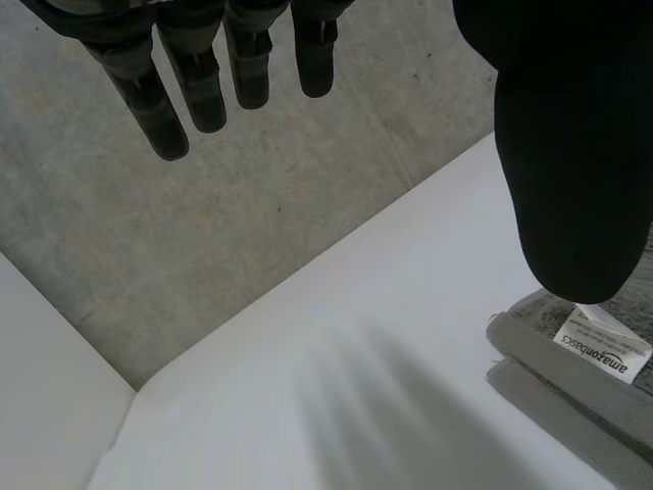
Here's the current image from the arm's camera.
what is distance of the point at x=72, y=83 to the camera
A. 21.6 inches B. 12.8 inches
A
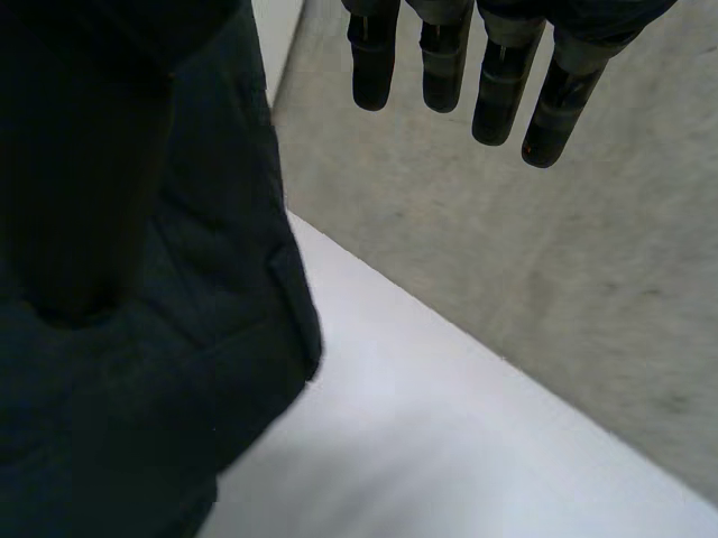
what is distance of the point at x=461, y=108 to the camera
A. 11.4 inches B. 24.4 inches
B
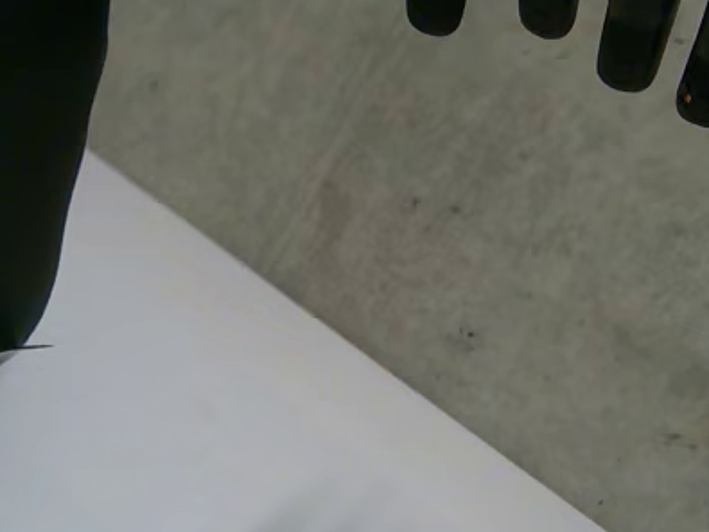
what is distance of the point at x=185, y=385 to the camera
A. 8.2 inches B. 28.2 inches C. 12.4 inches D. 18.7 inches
D
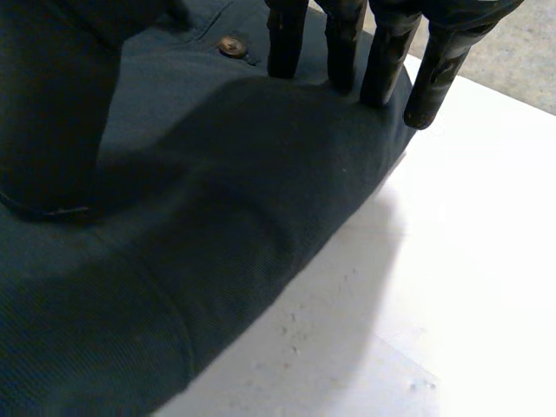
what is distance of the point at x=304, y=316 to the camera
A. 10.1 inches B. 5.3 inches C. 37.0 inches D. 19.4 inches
B
